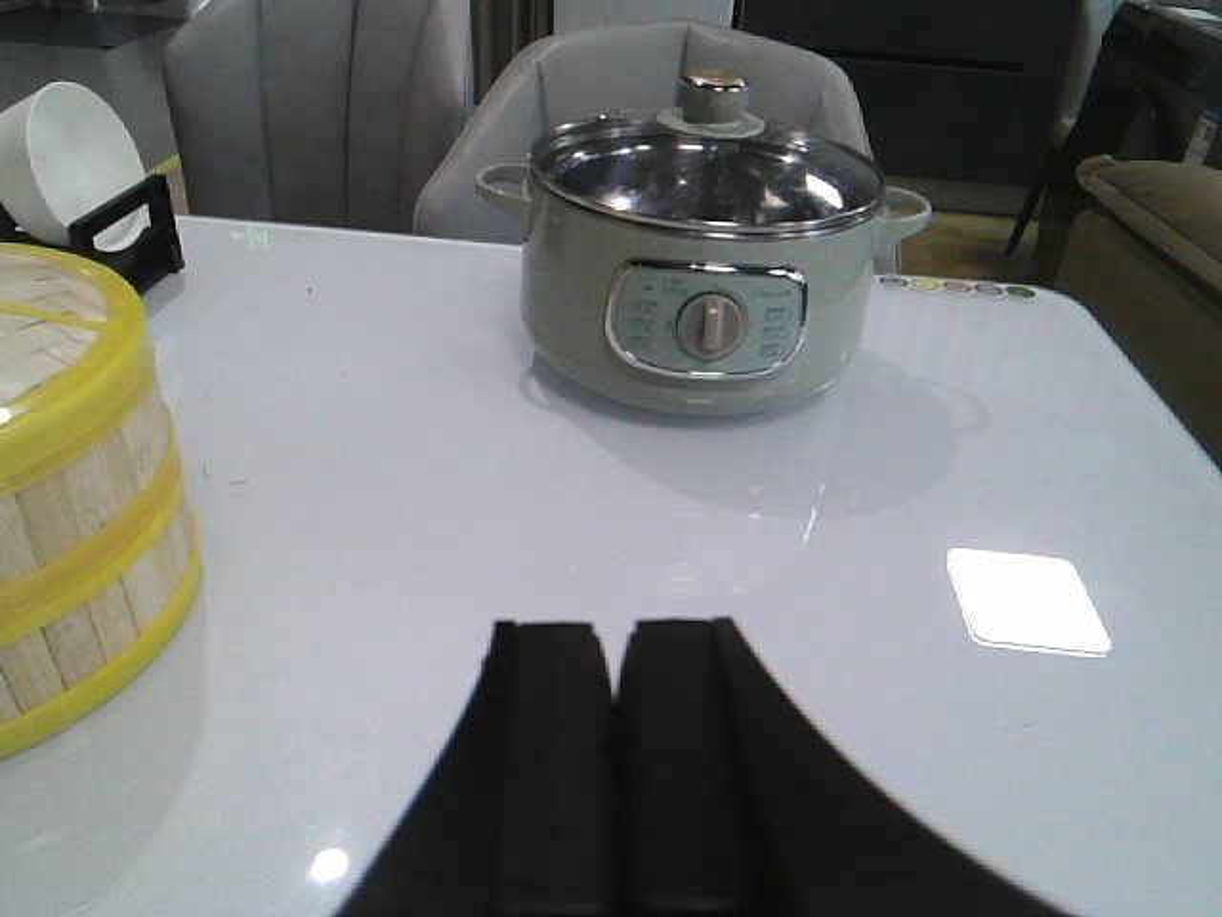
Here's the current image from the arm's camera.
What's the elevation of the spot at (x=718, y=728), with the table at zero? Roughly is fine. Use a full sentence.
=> Relative to the table, the height of the spot at (x=718, y=728) is 253 mm.
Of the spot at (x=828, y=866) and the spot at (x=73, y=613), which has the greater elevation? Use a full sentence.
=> The one that's higher is the spot at (x=828, y=866).
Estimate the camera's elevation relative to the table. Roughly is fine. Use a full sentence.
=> The lens's height over the table is 330 mm.
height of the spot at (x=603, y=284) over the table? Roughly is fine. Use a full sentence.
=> Measured up from the table, the spot at (x=603, y=284) is at 98 mm.
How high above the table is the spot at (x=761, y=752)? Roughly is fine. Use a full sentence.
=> Relative to the table, the height of the spot at (x=761, y=752) is 258 mm.
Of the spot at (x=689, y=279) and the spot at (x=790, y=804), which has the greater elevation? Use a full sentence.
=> Of the spot at (x=689, y=279) and the spot at (x=790, y=804), the spot at (x=790, y=804) is higher.
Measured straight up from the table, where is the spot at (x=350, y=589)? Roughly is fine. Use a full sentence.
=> Relative to the table, the height of the spot at (x=350, y=589) is 0 mm.
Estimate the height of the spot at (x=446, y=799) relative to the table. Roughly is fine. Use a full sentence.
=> Measured up from the table, the spot at (x=446, y=799) is at 257 mm.
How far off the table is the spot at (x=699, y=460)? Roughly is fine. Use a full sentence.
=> Relative to the table, the height of the spot at (x=699, y=460) is 0 mm.
